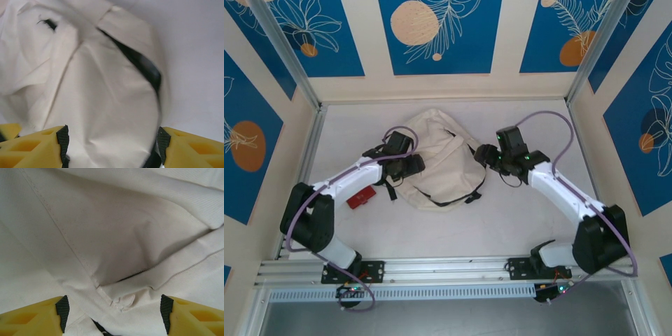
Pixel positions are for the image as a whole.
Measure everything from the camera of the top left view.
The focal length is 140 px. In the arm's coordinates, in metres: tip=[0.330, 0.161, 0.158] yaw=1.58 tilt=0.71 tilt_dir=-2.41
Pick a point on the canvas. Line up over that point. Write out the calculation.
Canvas: at (105, 105)
Spot straight below the gripper: (149, 113)
Error right in the image ~ -0.058 m
Error up in the image ~ 0.009 m
Image right, in the arm's axes = (cos(yaw), sin(yaw)) = (cos(1.58), sin(1.58)) = (-0.009, 1.000)
Image up, in the arm's axes = (-sin(yaw), cos(yaw)) = (-1.000, -0.009)
Move = error right * image right + error up * image up = -0.058 * (-0.009, 1.000) + 0.009 * (-1.000, -0.009) = (-0.008, -0.058) m
Target = tip + move = (0.330, 0.161) + (-0.008, -0.058) = (0.322, 0.103) m
Distance to move = sqrt((-0.008)**2 + (-0.058)**2) = 0.059 m
Lined up before moving (within 0.02 m)? 0.059 >= 0.02, so no
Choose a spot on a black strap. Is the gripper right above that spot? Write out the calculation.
Black strap: at (147, 68)
Spot straight below the gripper: (149, 113)
Error right in the image ~ -0.010 m
Error up in the image ~ 0.063 m
Image right, in the arm's axes = (cos(yaw), sin(yaw)) = (cos(1.58), sin(1.58)) = (-0.009, 1.000)
Image up, in the arm's axes = (-sin(yaw), cos(yaw)) = (-1.000, -0.009)
Move = error right * image right + error up * image up = -0.010 * (-0.009, 1.000) + 0.063 * (-1.000, -0.009) = (-0.063, -0.011) m
Target = tip + move = (0.330, 0.161) + (-0.063, -0.011) = (0.267, 0.150) m
Distance to move = sqrt((-0.063)**2 + (-0.011)**2) = 0.064 m
Lined up (within 0.02 m)? 0.064 >= 0.02, so no
